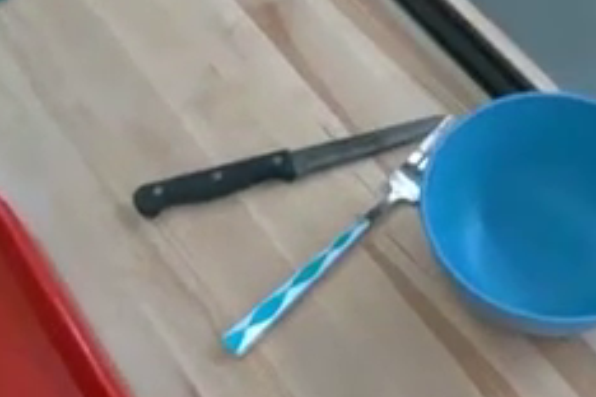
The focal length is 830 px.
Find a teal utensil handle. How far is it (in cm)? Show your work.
Position in the image: (240, 337)
Opposite edges: (228, 350), (361, 217)
Size in the image = sqrt((361 - 228)**2 + (350 - 217)**2) = 188 px
Physical size ~ 12.0 cm
Depth = focal length * physical size / size in the image = 830 * 12.0 / 188 = 53.0 cm
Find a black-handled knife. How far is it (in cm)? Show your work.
Position in the image: (212, 184)
Opposite edges: (136, 203), (437, 125)
Size in the image = sqrt((437 - 136)**2 + (203 - 125)**2) = 311 px
Physical size ~ 20.6 cm
Depth = focal length * physical size / size in the image = 830 * 20.6 / 311 = 55.0 cm
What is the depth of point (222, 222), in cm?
53.5
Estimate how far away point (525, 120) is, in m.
0.494
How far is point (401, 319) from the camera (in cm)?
50.7
